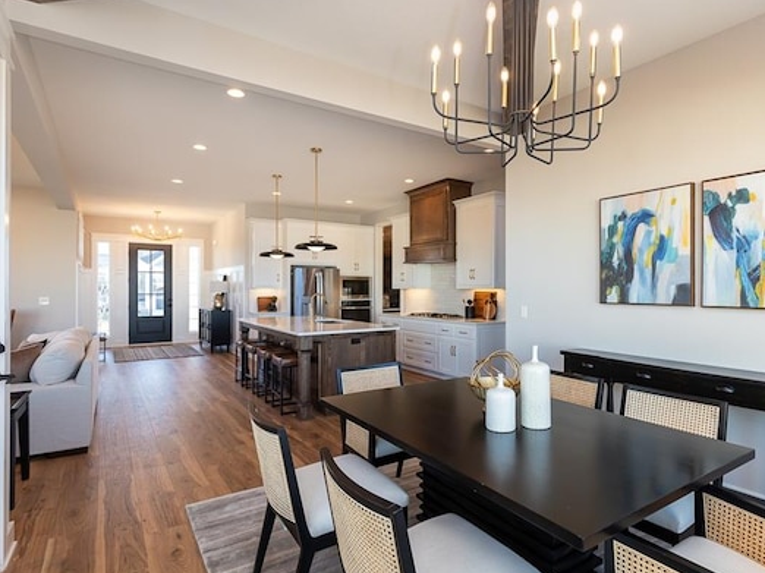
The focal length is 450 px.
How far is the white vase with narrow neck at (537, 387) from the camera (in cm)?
185.9
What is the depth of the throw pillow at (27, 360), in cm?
362.9
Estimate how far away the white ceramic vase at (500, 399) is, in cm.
181.5
